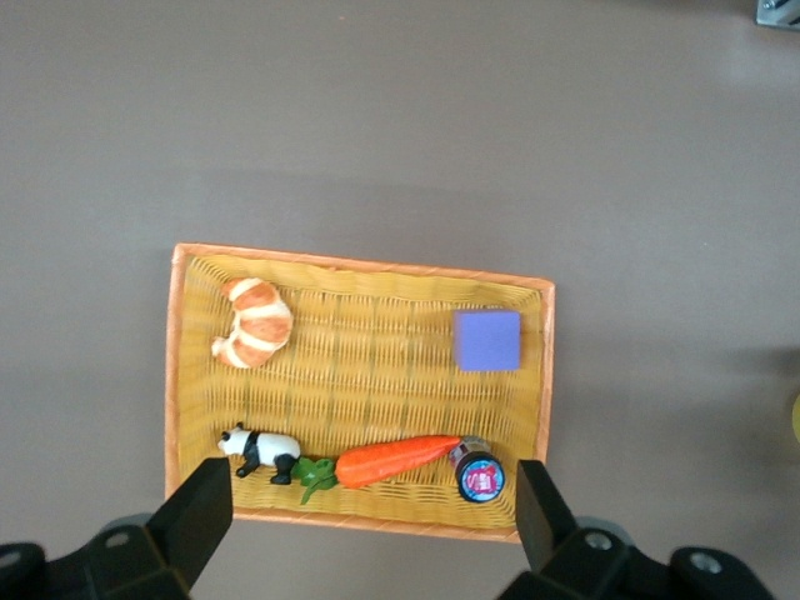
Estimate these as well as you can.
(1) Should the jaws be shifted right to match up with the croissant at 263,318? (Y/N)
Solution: N
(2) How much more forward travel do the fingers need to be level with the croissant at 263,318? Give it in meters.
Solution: 0.345
